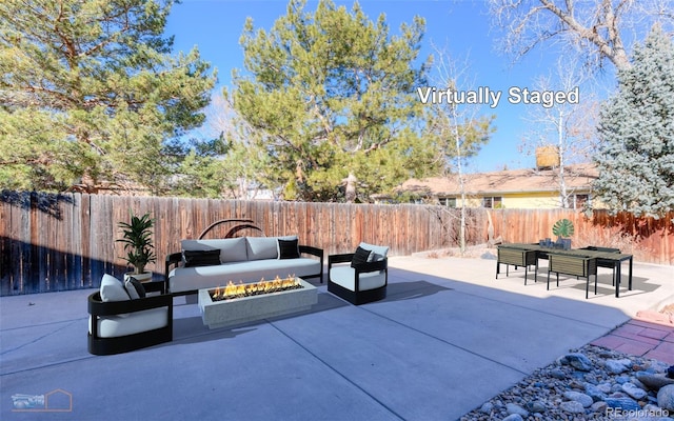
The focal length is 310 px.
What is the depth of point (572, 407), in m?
2.223
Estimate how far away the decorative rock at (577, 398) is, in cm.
233.0
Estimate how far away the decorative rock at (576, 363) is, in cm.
284.4
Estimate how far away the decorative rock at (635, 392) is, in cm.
240.2
